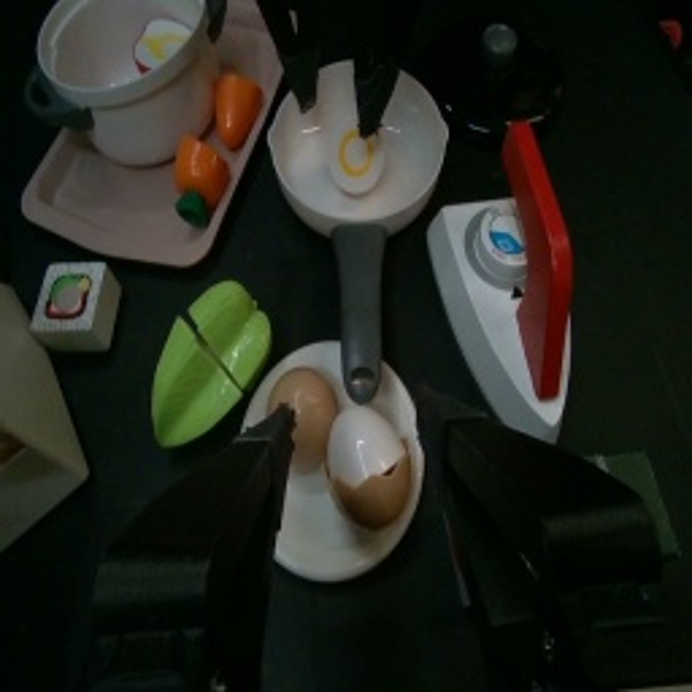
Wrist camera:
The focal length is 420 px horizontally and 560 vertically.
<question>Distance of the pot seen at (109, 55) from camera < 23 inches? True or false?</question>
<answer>true</answer>
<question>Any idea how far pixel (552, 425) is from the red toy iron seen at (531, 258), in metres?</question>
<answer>0.066 metres or so.</answer>
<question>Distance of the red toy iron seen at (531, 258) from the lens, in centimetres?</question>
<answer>It's 21.9 centimetres away.</answer>
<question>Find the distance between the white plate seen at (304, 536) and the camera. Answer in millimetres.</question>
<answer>Roughly 217 millimetres from the viewpoint.</answer>
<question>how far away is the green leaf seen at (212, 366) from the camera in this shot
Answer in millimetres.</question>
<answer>Looks like 223 millimetres.</answer>
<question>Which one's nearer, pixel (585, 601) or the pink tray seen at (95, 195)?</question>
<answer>Should be pixel (585, 601).</answer>
